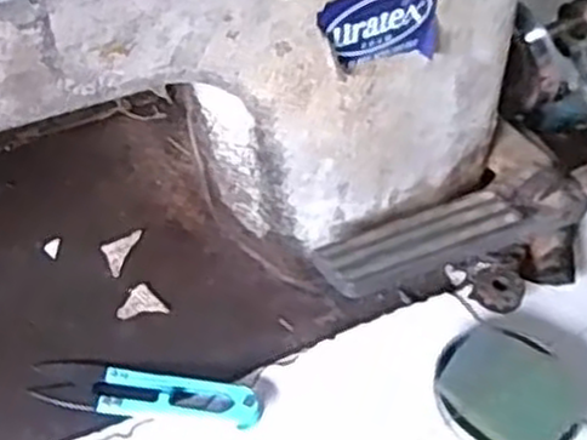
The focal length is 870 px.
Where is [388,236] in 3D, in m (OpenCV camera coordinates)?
(0.038, 0.006, 0.409)

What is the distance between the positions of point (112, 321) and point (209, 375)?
0.053 metres

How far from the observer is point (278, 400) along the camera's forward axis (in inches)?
16.13

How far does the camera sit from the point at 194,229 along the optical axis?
1.531ft

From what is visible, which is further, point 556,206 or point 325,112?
point 556,206

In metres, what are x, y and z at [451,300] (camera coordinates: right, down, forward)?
(0.068, 0.035, 0.446)

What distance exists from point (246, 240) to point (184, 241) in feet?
0.105

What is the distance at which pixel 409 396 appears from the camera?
41.8cm

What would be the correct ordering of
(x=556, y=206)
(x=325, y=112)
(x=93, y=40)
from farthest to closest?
(x=556, y=206) → (x=325, y=112) → (x=93, y=40)

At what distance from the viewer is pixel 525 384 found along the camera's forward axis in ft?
1.334

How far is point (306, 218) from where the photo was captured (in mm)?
413

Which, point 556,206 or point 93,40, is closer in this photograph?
point 93,40

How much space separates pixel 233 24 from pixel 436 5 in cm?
8.5

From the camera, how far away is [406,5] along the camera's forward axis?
13.46 inches

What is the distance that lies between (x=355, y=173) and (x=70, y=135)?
185 millimetres

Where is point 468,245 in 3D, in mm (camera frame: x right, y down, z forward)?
(70, 9, 409)

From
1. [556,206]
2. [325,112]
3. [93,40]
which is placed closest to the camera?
[93,40]

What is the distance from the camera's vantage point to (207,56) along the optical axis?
0.310 meters

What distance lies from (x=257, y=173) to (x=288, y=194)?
16 mm

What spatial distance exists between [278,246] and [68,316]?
0.355ft

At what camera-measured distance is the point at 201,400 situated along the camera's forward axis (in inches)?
15.90

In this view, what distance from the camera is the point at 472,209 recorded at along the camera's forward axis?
0.422 metres
